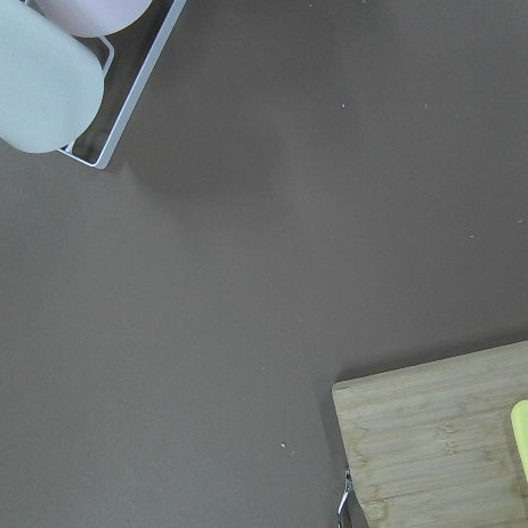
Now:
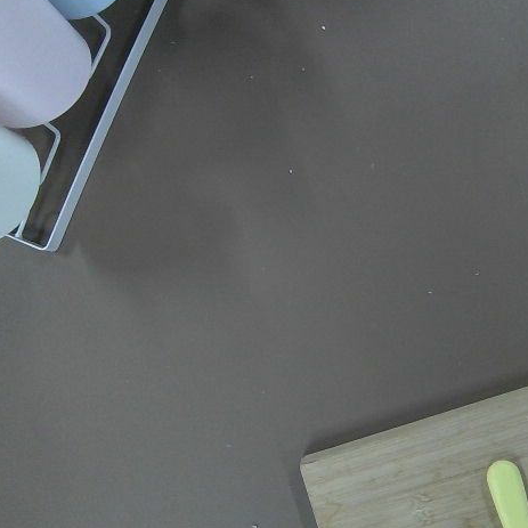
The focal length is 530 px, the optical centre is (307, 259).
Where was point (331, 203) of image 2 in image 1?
[381, 141]
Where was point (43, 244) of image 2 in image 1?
[93, 161]
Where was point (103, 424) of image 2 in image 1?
[143, 340]
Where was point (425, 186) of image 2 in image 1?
[477, 130]
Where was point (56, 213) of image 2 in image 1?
[106, 131]
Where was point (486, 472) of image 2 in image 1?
[510, 410]
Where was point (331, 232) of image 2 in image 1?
[378, 169]
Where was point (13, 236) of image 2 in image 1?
[63, 151]
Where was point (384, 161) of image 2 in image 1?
[438, 102]
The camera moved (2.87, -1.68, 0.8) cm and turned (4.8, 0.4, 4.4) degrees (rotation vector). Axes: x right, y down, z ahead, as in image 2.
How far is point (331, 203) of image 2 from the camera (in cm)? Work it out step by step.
Same point in image 1: (381, 141)
Lens distortion: small
Corrected for the turn = (381, 141) rotated by (-4.8, -0.4, -4.4) degrees = (369, 182)
Disparity in x = 369 − 331 = 38 px
Pixels from centre = 369 − 307 = 62 px
Depth = (focal length × move right − pixels from centre × move ahead) / disparity = (530 × 2.87 − 62 × 0.8) / 38 = (1521.1 − 49.6) / 38 = 1471.5 / 38 = 38.7 cm
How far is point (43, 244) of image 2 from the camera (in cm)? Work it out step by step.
Same point in image 1: (93, 161)
Lens distortion: small
Corrected for the turn = (93, 161) rotated by (-4.8, -0.4, -4.4) degrees = (86, 223)
Disparity in x = 86 − 43 = 43 px
Pixels from centre = 86 − 307 = -221 px
Depth = (focal length × move right − pixels from centre × move ahead) / disparity = (530 × 2.87 − (-221) × 0.8) / 43 = (1521.1 − (-176.8)) / 43 = 1697.9 / 43 = 39.5 cm
